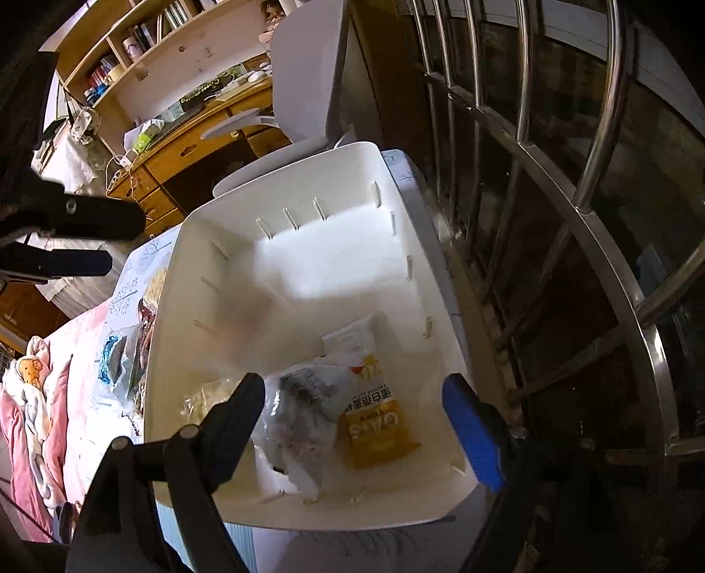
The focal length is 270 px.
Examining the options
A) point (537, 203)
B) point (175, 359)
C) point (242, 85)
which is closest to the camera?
point (175, 359)

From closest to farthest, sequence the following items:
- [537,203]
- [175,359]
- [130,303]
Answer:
1. [175,359]
2. [537,203]
3. [130,303]

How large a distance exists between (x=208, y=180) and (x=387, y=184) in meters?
1.528

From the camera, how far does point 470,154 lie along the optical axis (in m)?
0.405

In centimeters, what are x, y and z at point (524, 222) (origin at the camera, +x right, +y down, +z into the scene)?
(23.9, -11.3, 30.9)

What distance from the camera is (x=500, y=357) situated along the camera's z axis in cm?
52.3

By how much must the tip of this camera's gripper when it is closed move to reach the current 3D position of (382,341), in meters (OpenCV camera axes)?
(0.025, -0.003, 0.106)

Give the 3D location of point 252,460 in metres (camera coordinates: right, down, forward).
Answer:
(-0.094, 0.148, 0.210)

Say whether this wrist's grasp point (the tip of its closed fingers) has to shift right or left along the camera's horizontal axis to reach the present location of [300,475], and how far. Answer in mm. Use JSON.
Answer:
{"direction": "left", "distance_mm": 35}

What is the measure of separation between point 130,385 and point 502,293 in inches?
26.48

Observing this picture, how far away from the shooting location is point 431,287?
6.64 inches

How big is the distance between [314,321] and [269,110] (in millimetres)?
932

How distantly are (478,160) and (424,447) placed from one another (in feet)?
1.421

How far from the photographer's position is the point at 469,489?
115 mm

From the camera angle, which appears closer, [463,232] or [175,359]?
[175,359]

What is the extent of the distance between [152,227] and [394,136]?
4.231ft

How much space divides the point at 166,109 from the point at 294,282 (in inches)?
64.90

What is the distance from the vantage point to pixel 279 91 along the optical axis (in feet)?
2.032

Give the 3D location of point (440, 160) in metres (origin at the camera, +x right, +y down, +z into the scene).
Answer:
(0.227, -0.373, 0.606)

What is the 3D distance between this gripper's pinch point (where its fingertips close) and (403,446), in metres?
0.089

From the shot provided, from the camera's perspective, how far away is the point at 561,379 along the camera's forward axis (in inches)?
10.20

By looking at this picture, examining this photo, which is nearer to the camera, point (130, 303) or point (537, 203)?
point (537, 203)

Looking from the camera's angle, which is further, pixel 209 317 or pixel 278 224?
pixel 278 224

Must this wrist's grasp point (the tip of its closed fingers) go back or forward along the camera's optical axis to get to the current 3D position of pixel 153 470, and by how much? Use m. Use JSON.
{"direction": "back", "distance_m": 0.074}

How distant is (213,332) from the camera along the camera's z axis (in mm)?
282

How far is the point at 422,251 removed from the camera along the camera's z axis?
16.4 centimetres

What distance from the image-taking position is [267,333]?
272mm
